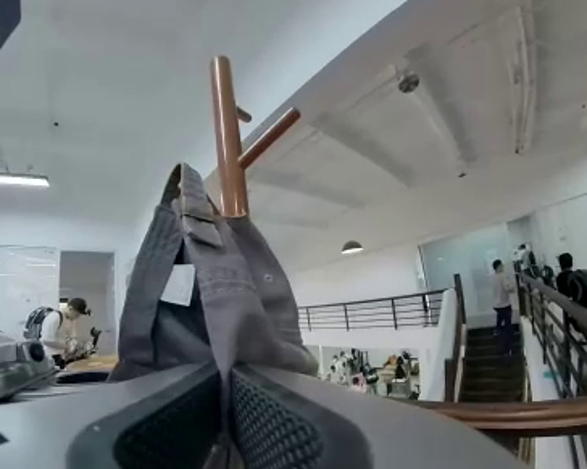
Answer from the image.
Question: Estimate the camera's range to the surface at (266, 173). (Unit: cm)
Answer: 432.5 cm

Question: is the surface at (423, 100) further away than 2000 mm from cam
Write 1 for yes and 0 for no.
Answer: 1

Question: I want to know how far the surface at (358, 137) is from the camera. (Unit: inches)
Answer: 153.3 in

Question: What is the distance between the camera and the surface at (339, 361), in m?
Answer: 6.213 m

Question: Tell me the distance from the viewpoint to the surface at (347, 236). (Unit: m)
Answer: 6.567 m

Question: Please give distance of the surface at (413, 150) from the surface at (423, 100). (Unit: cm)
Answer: 133.5 cm

